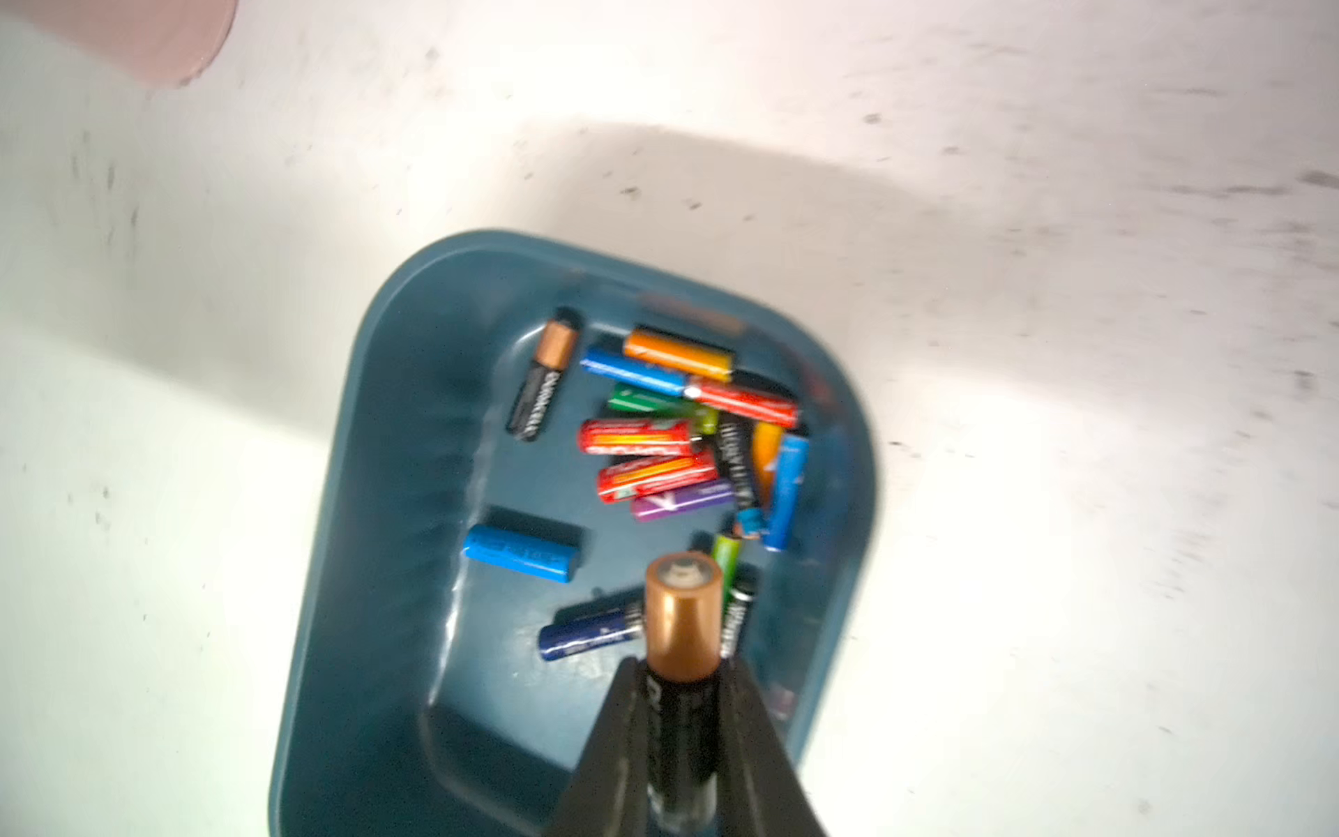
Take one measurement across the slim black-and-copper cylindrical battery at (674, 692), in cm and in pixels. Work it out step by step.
Physical span ≈ 1.2 cm
Opposite edges: (646, 692), (715, 692)
Apparent span = 715 − 646 = 69 px
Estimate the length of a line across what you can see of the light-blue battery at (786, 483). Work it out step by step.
Physical span ≈ 4.2 cm
Opposite edges: (773, 550), (796, 435)
Apparent span = √((796 − 773)² + (550 − 435)²) = 117 px
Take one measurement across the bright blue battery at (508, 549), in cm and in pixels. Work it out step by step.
Physical span ≈ 4.8 cm
Opposite edges: (464, 539), (571, 565)
Apparent span = √((571 − 464)² + (565 − 539)²) = 110 px
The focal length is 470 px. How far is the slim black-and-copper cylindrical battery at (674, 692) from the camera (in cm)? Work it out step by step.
Depth = focal length × physical span / apparent span = 470 × 1.2 / 69 = 8.2 cm
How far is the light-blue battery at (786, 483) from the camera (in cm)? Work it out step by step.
Depth = focal length × physical span / apparent span = 470 × 4.2 / 117 = 16.9 cm
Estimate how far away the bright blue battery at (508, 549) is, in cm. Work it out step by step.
Depth = focal length × physical span / apparent span = 470 × 4.8 / 110 = 20.5 cm
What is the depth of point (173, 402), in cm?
23.7
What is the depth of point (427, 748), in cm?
21.5
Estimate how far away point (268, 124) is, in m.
0.216
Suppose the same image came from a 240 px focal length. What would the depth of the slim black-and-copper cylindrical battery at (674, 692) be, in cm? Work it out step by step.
Depth = focal length × physical span / apparent span = 240 × 1.2 / 69 = 4.2 cm
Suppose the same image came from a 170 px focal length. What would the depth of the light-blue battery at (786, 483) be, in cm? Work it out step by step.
Depth = focal length × physical span / apparent span = 170 × 4.2 / 117 = 6.1 cm
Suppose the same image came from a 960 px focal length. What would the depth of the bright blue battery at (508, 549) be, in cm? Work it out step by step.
Depth = focal length × physical span / apparent span = 960 × 4.8 / 110 = 41.9 cm
